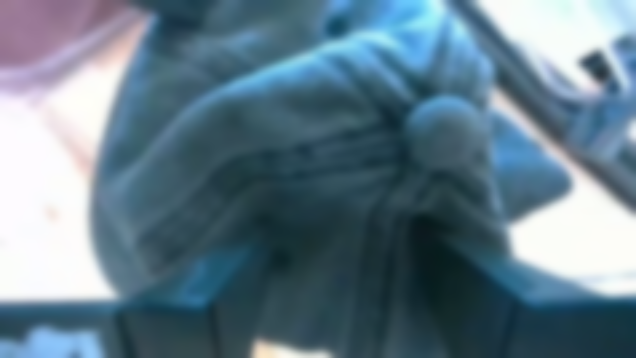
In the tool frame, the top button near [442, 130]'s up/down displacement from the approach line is 0.039m up.
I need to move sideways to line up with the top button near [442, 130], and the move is 0.020m to the right.
